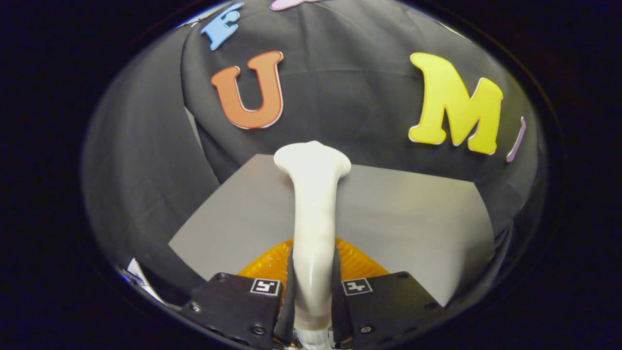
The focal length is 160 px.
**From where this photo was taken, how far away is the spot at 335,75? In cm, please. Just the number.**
27.7

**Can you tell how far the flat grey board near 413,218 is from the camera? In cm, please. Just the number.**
14.9

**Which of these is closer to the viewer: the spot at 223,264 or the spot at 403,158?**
spot at 223,264

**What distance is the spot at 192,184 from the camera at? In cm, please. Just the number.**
48.5

